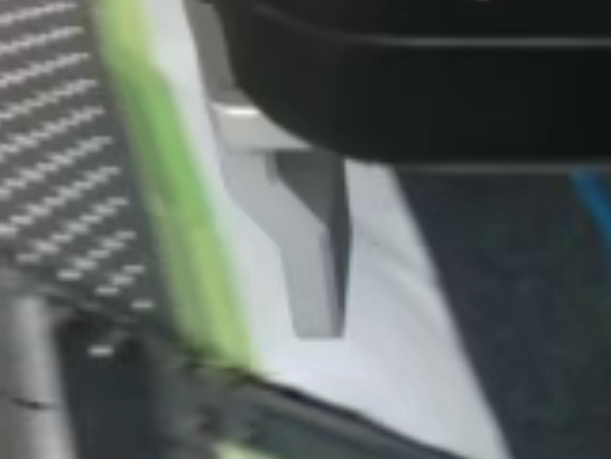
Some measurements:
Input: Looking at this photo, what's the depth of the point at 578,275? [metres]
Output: 0.824 m
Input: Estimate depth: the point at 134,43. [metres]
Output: 0.669 m
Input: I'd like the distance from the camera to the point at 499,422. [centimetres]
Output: 78.5 cm
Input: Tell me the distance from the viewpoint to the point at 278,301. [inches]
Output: 24.3 in
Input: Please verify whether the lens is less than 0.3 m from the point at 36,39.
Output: no
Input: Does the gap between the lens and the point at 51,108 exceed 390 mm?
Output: yes
